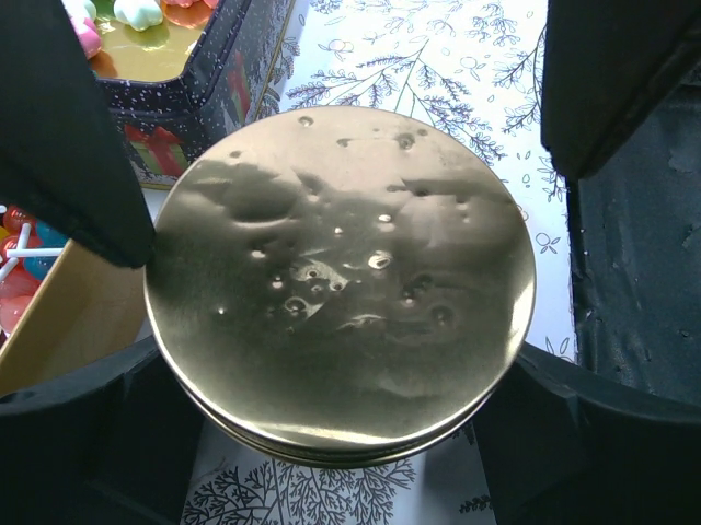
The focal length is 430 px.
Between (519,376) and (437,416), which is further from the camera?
(519,376)

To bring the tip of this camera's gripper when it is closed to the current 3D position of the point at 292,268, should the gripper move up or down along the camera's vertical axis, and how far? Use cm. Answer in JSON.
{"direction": "up", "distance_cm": 1.8}

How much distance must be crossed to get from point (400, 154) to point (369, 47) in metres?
0.16

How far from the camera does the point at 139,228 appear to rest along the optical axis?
0.08m

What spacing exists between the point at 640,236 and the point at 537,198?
44mm

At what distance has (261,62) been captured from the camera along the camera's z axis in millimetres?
200

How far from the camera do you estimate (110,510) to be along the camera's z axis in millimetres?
80

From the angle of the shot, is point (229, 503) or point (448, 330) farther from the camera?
point (229, 503)

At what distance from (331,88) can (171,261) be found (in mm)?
156

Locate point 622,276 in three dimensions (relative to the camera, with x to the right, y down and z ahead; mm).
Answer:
(110, 4, 167)

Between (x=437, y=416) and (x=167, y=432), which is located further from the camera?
(x=167, y=432)

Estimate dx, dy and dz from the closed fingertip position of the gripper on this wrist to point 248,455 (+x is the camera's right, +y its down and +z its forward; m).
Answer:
(-0.028, 0.041, -0.015)

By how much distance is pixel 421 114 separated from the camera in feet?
0.67

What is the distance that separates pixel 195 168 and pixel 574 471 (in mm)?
96

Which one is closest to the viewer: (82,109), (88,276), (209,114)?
(82,109)

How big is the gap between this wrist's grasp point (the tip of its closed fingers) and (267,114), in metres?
0.11

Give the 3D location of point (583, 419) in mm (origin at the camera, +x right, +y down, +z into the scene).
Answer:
(40, 25, 71)

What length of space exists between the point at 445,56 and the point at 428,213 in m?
0.17

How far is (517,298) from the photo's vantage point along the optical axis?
3.33 inches

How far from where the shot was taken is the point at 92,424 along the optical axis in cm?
7.3

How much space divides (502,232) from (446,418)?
41mm

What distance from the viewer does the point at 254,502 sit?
5.06 inches

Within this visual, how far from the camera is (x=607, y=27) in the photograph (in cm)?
6.7

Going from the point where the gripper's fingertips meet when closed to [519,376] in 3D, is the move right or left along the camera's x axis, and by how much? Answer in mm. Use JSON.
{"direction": "right", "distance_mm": 41}

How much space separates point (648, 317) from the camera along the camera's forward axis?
0.16 meters

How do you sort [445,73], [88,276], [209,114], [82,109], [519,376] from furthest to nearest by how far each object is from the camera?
[445,73] > [209,114] > [88,276] > [519,376] > [82,109]

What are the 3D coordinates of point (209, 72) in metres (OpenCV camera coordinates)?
(-0.046, -0.067, 0.147)
